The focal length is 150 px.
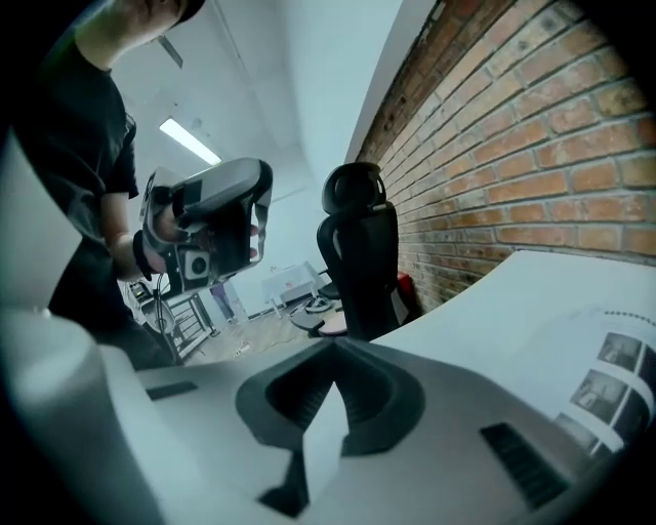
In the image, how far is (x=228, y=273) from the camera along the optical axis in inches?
5.86

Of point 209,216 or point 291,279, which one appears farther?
point 291,279

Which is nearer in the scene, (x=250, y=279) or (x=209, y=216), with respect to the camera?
(x=209, y=216)

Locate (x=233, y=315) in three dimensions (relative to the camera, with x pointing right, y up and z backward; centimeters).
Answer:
(-267.4, -144.7, -366.7)

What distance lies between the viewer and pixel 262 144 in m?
2.62

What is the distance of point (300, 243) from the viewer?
3.41 meters

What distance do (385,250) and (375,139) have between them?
0.68 metres

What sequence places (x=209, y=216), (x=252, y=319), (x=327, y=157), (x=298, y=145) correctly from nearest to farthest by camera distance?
(x=209, y=216) < (x=327, y=157) < (x=298, y=145) < (x=252, y=319)

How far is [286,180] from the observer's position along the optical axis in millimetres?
3182

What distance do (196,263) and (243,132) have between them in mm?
3384

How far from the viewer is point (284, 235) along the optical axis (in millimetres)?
3390

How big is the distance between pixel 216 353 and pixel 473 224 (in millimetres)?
3889

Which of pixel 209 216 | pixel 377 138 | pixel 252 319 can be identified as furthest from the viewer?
pixel 252 319

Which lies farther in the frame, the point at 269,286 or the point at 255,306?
the point at 255,306

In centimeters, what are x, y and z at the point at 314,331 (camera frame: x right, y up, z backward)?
(-7.8, -31.5, -66.0)

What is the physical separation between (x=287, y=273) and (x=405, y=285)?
2.55 metres

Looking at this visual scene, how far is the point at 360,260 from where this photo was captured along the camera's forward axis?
0.55 meters

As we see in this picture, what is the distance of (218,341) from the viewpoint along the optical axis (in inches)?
110.82

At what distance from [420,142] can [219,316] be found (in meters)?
5.07

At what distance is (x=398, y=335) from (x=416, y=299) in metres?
0.95

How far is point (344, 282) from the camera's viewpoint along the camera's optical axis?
0.54 metres

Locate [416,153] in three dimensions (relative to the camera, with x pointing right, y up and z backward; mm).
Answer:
(361, 463, -526)

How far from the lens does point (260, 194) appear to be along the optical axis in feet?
0.40
